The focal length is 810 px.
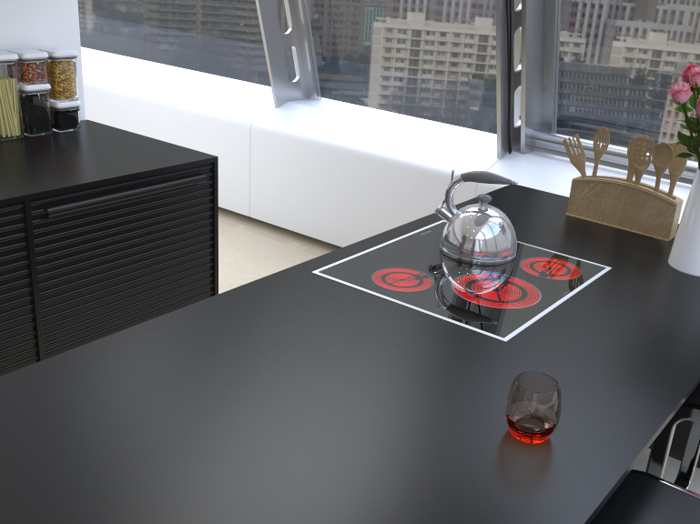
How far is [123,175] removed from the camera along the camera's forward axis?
2.80 m

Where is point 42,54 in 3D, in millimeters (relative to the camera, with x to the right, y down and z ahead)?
(-1170, -791, 3157)

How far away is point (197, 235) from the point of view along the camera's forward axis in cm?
316

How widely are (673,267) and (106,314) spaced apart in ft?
6.26

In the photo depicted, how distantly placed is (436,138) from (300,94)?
1.12 m

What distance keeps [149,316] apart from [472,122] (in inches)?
87.2

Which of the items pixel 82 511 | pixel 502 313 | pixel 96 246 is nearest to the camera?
pixel 82 511

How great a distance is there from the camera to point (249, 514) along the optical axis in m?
1.18

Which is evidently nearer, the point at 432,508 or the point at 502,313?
the point at 432,508

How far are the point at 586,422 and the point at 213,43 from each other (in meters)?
4.57

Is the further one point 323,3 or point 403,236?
point 323,3

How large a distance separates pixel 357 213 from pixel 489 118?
2.90 feet

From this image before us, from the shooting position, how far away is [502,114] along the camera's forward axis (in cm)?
394

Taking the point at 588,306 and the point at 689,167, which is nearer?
the point at 588,306

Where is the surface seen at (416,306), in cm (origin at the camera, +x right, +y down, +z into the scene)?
(16, 11, 191)

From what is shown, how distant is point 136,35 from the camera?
5945mm

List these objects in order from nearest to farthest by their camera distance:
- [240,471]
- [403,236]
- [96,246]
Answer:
[240,471] → [403,236] → [96,246]

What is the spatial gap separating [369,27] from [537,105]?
112 centimetres

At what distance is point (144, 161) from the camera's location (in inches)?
118

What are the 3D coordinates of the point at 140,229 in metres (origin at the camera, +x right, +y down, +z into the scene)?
(-0.75, -0.11, 2.93)

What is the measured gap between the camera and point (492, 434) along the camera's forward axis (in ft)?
4.63

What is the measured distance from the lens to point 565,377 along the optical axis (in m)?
1.62

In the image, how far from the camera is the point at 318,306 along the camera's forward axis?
1.88m
